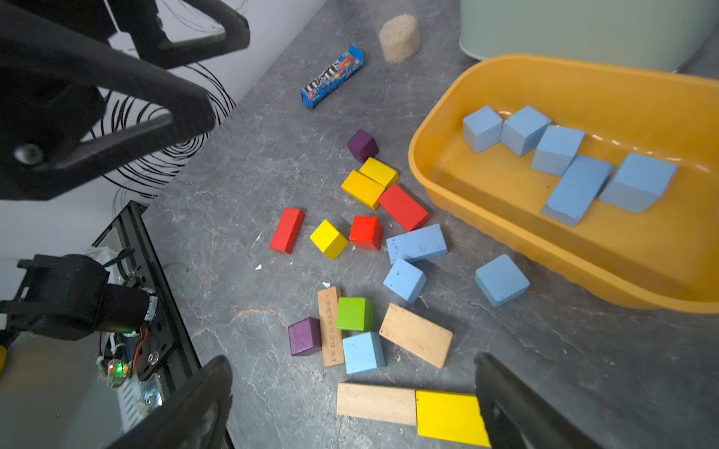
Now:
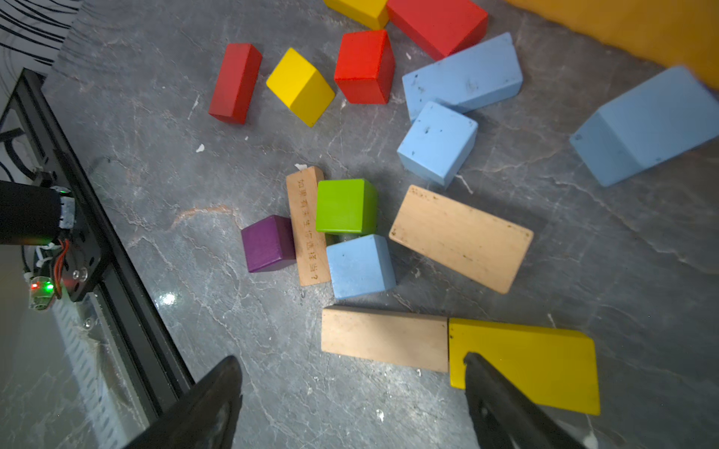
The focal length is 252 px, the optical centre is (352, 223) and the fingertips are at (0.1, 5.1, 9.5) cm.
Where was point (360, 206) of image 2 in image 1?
[362, 314]
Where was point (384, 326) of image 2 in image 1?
[377, 393]
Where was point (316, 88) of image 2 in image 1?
[338, 241]
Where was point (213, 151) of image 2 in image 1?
[267, 270]
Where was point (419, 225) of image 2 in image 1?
[395, 327]
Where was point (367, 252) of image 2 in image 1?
[367, 343]
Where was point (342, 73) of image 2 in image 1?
[353, 237]
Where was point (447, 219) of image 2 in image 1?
[409, 323]
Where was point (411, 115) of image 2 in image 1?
[391, 261]
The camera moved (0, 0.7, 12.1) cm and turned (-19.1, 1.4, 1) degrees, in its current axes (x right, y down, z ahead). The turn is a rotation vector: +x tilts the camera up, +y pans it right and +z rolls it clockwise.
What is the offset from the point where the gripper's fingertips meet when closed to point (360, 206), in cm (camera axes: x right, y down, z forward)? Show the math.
In image 1: (362, 314)
Lens distortion: small, but non-square pixels can throw off triangulation
Depth by eye ≈ 14.1 cm
Right of the camera = (x − centre x) × depth / focal length = (360 − 352) × 14.1 / 252 = 0.4 cm
Down from the camera = (y − centre y) × depth / focal length = (206 − 223) × 14.1 / 252 = -1.0 cm
From the fingertips = (right, down, depth) − fingertips = (0.4, -1.0, 14.1) − (0.1, 5.1, 9.5) = (0.3, -6.1, 4.6) cm
If I closed now, would that point be between the fingertips? no
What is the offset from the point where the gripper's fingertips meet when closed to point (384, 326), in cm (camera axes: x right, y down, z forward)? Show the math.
In image 1: (377, 393)
Lens distortion: small, but non-square pixels can throw off triangulation
Depth by eye ≈ 14.5 cm
Right of the camera ≈ 1.9 cm
Down from the camera ≈ 5.5 cm
From the fingertips = (right, down, depth) − fingertips = (1.9, 5.5, 14.5) − (0.1, 5.1, 9.5) = (1.8, 0.4, 5.0) cm
If I closed now, would that point be between the fingertips? no
